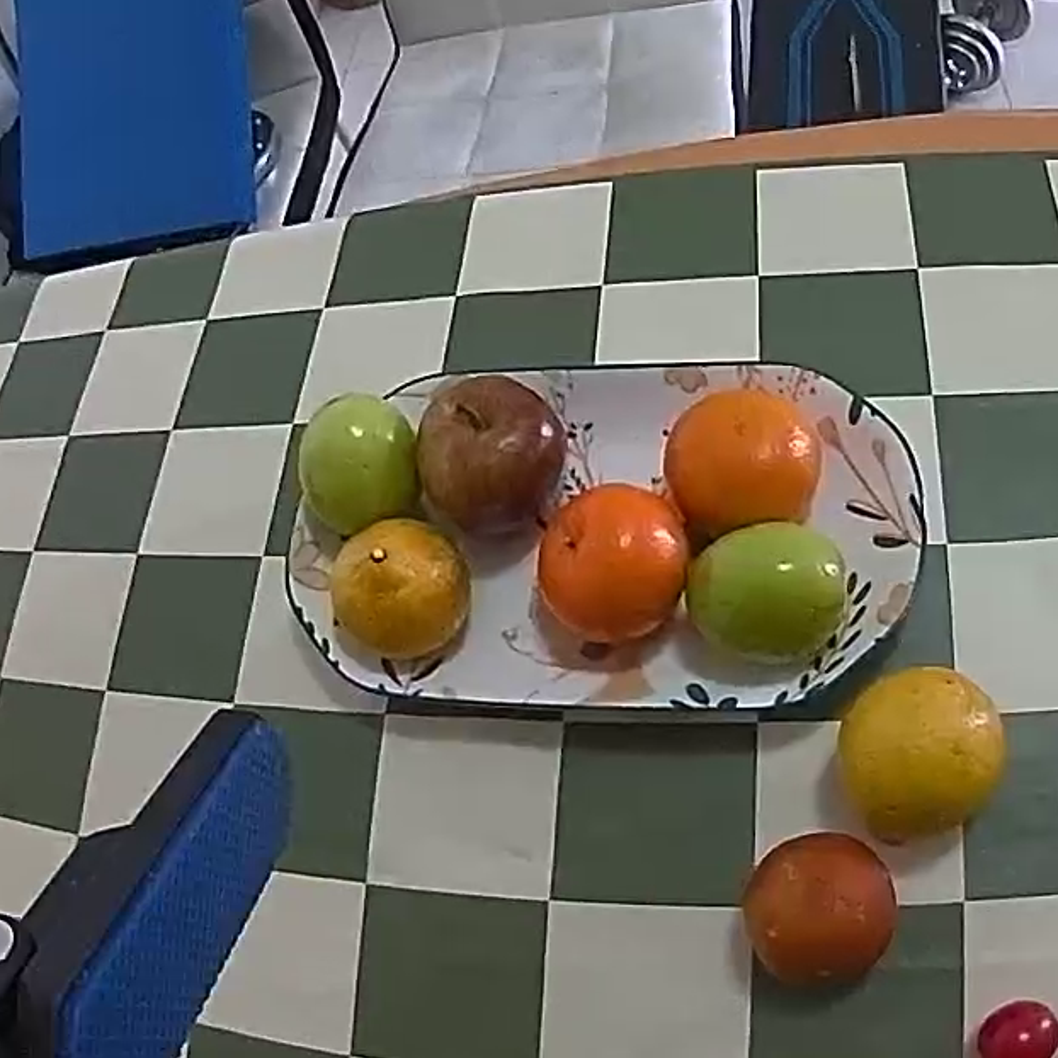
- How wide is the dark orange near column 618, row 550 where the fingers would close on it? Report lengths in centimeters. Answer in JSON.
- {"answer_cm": 5.8}
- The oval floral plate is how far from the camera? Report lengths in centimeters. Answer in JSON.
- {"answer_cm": 42.5}
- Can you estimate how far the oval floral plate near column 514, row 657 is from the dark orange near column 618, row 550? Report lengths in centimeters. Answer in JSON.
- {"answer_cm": 7.5}
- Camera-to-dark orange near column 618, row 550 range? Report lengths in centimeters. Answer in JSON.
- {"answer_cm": 39.2}
